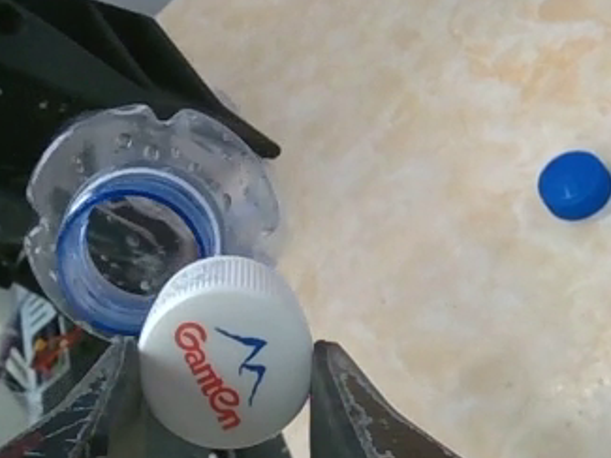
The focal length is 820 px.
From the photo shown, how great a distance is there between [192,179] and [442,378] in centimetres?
23.4

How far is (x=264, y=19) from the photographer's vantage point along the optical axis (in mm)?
603

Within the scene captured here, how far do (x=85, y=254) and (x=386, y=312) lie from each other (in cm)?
27.3

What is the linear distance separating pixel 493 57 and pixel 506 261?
128 millimetres

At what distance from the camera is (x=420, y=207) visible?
0.426 m

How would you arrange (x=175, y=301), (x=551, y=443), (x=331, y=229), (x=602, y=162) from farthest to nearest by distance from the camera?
(x=331, y=229), (x=602, y=162), (x=551, y=443), (x=175, y=301)

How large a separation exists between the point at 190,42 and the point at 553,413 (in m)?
0.438

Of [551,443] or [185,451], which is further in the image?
[551,443]

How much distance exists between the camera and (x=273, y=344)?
135 millimetres

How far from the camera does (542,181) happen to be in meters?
0.372

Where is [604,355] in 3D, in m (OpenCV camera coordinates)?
(0.119, 0.051, 0.331)

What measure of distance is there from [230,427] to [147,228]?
0.057m

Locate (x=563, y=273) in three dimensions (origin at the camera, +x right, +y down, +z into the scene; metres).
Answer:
(0.111, 0.019, 0.359)

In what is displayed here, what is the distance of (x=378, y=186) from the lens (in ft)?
1.477

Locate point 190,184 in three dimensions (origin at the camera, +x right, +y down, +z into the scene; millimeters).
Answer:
(-23, -9, 162)

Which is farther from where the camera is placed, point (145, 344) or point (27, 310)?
point (27, 310)

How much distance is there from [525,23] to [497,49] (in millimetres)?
20

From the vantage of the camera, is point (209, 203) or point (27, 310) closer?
point (209, 203)

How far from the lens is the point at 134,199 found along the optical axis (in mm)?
152

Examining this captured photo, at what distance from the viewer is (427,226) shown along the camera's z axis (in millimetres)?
416

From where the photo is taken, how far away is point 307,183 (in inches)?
19.13

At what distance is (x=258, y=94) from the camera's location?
56.1 cm

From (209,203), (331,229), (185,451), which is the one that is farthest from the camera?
(331,229)
